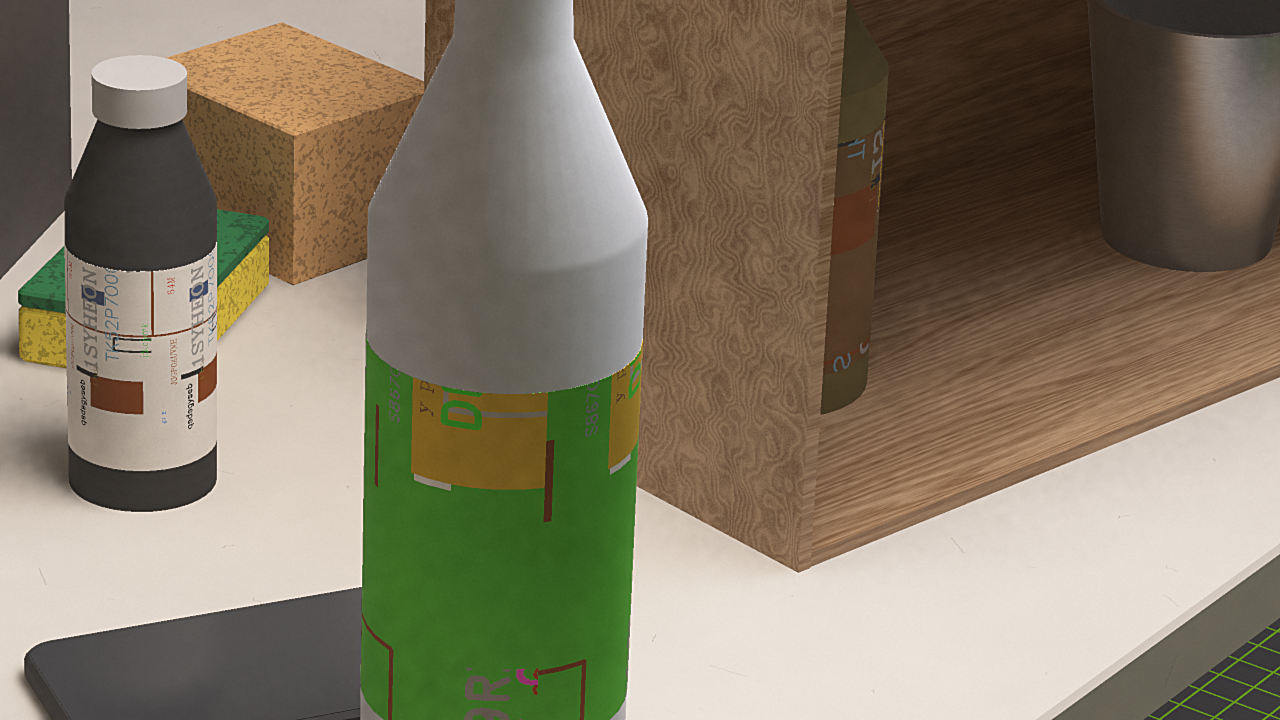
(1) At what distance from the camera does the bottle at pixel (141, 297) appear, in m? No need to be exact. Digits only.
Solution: 1.4
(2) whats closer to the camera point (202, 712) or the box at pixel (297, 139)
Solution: point (202, 712)
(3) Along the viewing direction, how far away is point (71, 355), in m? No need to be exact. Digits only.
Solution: 1.4
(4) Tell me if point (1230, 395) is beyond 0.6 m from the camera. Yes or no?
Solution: yes
